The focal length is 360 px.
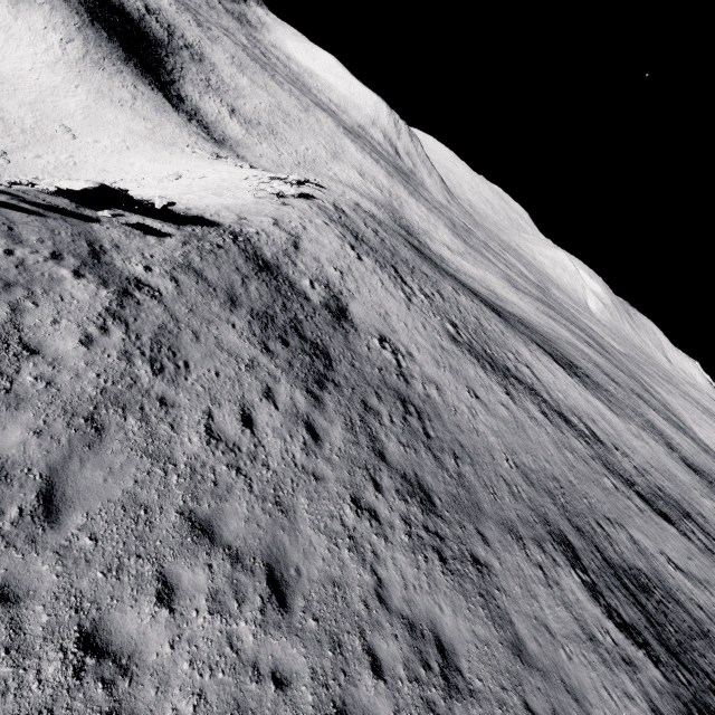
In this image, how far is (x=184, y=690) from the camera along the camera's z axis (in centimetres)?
509

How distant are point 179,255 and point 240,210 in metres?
10.9

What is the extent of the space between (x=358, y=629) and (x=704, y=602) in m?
19.5

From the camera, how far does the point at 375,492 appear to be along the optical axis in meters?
10.1

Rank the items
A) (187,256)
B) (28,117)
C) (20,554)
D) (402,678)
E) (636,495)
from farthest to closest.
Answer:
1. (28,117)
2. (636,495)
3. (187,256)
4. (402,678)
5. (20,554)

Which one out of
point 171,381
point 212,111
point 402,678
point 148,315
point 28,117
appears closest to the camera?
point 402,678

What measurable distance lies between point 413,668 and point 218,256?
47.1ft

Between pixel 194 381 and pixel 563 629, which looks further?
pixel 563 629

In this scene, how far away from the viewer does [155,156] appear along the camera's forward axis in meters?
49.0

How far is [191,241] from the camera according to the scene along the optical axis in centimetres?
1459

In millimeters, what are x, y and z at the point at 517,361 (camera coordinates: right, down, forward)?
(13726, 335, 30609)

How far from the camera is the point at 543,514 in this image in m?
14.5

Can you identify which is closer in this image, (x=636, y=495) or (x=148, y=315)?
(x=148, y=315)

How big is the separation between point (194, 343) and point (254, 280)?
527 cm

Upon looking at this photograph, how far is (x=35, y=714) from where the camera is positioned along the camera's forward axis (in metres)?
4.25

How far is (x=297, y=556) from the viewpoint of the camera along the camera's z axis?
7.46 m

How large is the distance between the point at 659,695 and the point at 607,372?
214ft

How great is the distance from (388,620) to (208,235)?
15830 millimetres

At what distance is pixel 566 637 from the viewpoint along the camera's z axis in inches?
400

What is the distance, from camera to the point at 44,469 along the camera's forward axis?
19.9 ft

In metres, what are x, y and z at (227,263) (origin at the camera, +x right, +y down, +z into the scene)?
(-5.28, -3.83, 14.50)

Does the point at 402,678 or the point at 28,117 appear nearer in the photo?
the point at 402,678

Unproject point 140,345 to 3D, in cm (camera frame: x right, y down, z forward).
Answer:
(-550, -30, 905)
